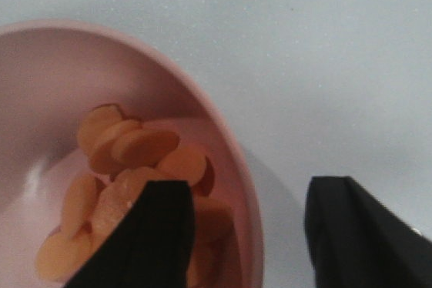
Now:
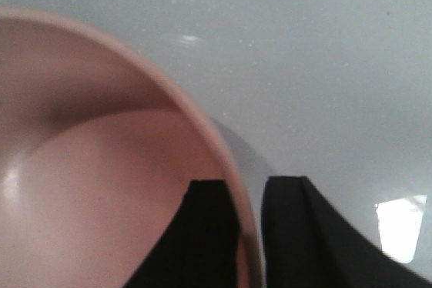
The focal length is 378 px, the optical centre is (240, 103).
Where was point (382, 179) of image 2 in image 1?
[307, 149]
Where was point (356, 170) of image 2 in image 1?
[286, 144]
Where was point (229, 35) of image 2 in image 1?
[171, 44]
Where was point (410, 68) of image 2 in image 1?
[316, 54]
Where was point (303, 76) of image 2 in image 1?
[234, 70]
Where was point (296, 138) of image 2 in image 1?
[234, 122]
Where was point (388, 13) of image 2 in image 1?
[294, 14]
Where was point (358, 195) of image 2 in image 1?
[289, 165]
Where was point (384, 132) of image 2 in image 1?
[303, 108]
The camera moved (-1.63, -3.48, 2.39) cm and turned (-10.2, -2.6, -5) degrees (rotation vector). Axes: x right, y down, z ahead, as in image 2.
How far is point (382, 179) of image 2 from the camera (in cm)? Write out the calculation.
In image 1: (307, 149)
Lens distortion: small
With the camera's turn undone = (307, 149) rotated by (10.2, 2.6, 5) degrees = (323, 88)
Parallax in y = 88 - 179 = -91 px
Pixels from centre = 88 - 103 = -15 px
Depth = (focal length * move down - pixels from centre * move ahead) / parallax = (378 * (-3.48) - (-15) * 2.39) / (-91) = (-1315.44 - (-35.85)) / (-91) = -1279.59 / (-91) = 14.1 cm
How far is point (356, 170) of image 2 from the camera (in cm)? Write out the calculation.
In image 1: (286, 144)
Lens distortion: small
With the camera's turn undone = (286, 144) rotated by (10.2, 2.6, 5) degrees = (302, 81)
Parallax in y = 81 - 170 = -89 px
Pixels from centre = 81 - 103 = -22 px
Depth = (focal length * move down - pixels from centre * move ahead) / parallax = (378 * (-3.48) - (-22) * 2.39) / (-89) = (-1315.44 - (-52.58)) / (-89) = -1262.86 / (-89) = 14.2 cm
